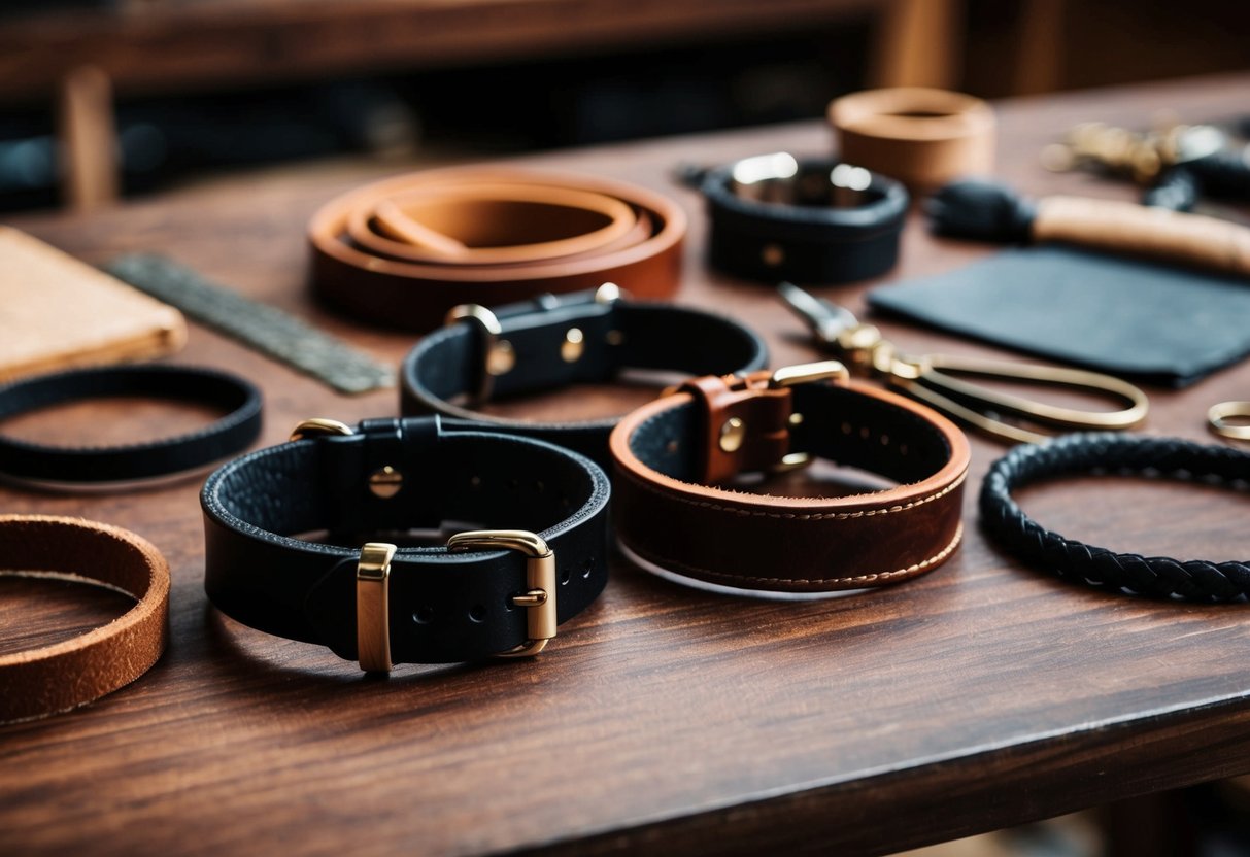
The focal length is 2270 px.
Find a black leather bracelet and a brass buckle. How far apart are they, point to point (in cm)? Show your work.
Black leather bracelet: at (406, 579), depth ≈ 51.5 cm
Brass buckle: at (533, 581), depth ≈ 52.4 cm
Offset across the image ≈ 2.8 cm
Depth offset = 52.4 - 51.5 = 0.9 cm
Distance = √(offset across the image² + depth offset²) = √(2.8² + 0.9²) = 2.9 cm
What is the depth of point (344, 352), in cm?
75.0
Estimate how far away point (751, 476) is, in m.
0.648
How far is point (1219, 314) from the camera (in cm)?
77.5
